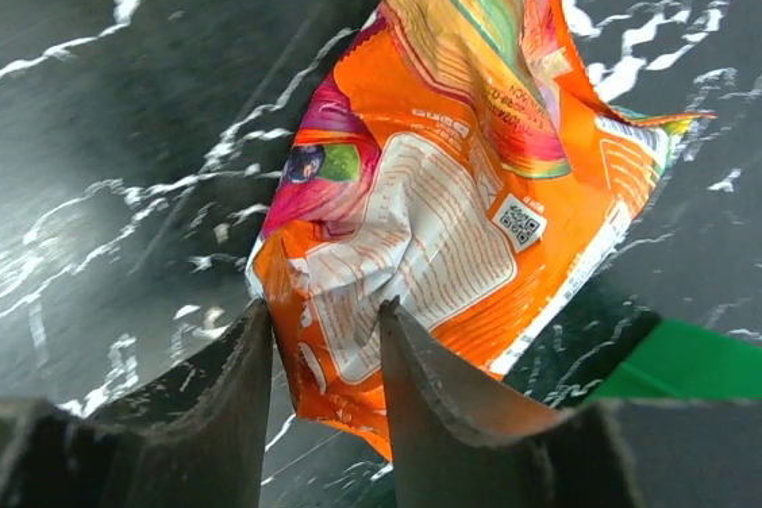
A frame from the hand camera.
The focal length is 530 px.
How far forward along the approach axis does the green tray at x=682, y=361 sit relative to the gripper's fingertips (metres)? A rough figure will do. 0.02 m
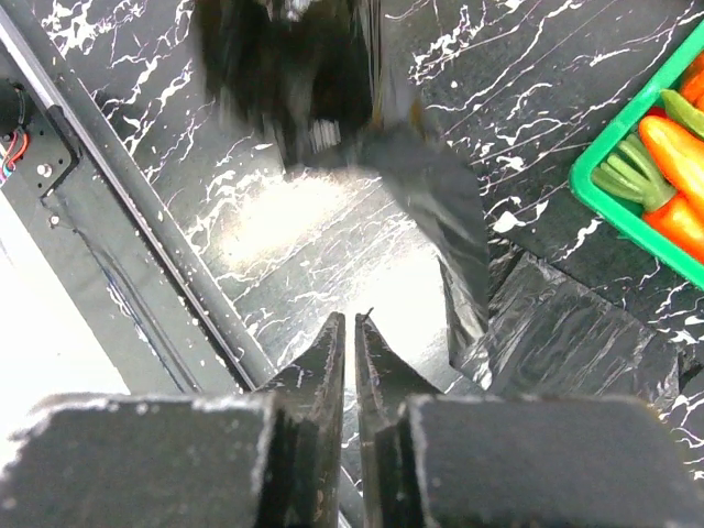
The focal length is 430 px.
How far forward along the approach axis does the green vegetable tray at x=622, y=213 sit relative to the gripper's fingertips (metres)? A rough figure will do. 0.12 m
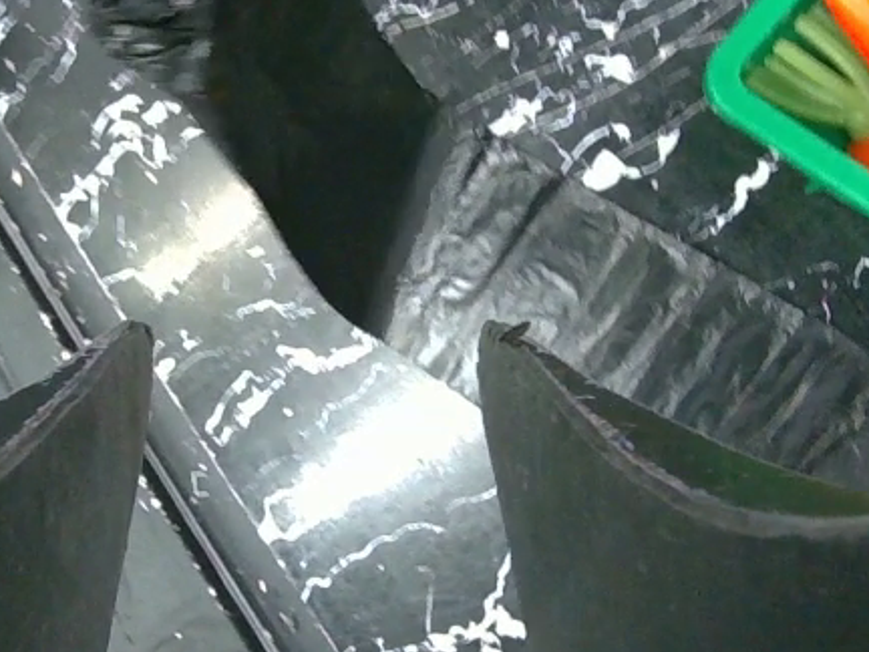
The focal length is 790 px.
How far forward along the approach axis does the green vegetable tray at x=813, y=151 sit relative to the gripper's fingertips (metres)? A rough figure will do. 0.13 m
